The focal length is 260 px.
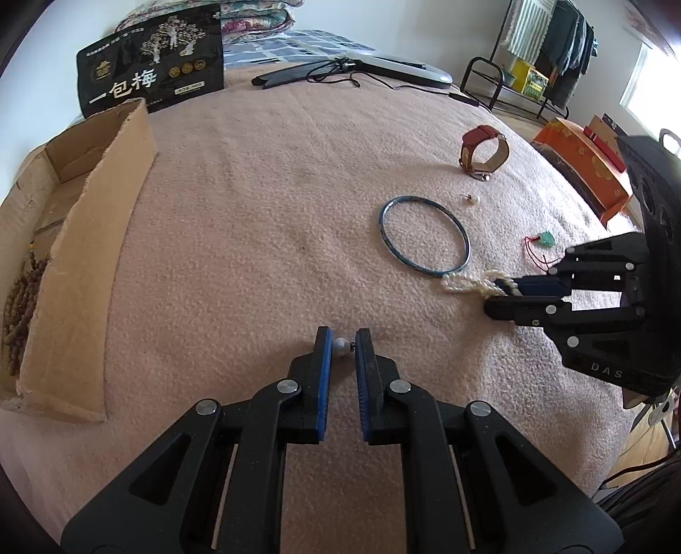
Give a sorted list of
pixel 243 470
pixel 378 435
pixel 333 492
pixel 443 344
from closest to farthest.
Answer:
pixel 243 470 → pixel 378 435 → pixel 333 492 → pixel 443 344

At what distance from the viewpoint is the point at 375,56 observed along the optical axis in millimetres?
505

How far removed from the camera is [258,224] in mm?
159

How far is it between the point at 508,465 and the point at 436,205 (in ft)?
0.59

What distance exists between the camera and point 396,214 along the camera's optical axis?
181mm

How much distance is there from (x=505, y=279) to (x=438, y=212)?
0.07m

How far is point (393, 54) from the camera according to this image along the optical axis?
4.288 feet

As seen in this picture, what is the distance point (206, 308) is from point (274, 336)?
1.59 inches

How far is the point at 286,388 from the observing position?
0.07m

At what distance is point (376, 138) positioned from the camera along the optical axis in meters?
0.24

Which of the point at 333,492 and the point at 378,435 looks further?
the point at 333,492

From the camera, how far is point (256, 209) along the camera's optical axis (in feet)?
0.54

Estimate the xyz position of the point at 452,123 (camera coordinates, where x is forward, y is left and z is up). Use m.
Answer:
(0.309, -0.158, 0.206)

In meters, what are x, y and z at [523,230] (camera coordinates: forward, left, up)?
(0.201, -0.170, 0.036)

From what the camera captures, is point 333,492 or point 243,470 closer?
point 243,470

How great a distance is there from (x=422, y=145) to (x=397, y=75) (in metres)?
0.28

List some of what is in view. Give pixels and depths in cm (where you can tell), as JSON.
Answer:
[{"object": "small pearl earring", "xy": [341, 344], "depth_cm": 12.2}, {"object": "blue bangle", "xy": [409, 201]}, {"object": "black package", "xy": [153, 77]}, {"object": "cardboard box", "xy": [85, 256]}]

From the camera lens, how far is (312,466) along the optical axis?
92 mm
